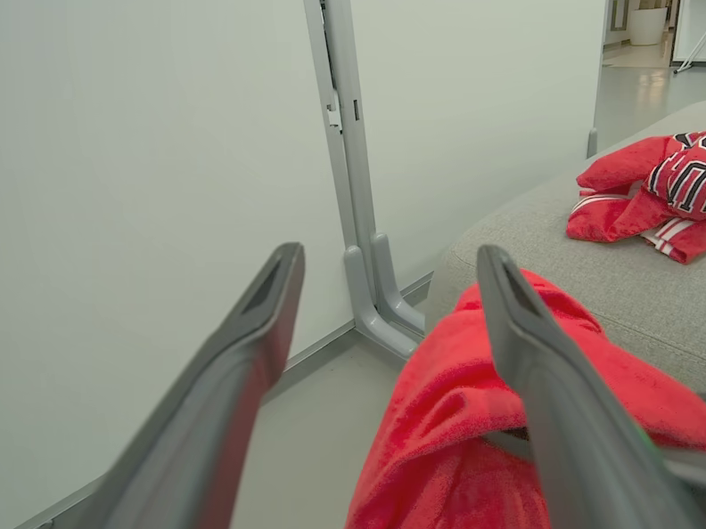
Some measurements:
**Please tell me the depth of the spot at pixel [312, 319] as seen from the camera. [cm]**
79.2 centimeters

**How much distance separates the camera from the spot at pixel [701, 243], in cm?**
41.3 centimeters

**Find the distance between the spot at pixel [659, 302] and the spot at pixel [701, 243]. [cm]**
8.4 centimeters

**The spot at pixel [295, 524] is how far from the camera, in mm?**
603 millimeters

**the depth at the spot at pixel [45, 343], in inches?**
20.7 inches

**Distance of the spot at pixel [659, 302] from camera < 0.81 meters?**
yes

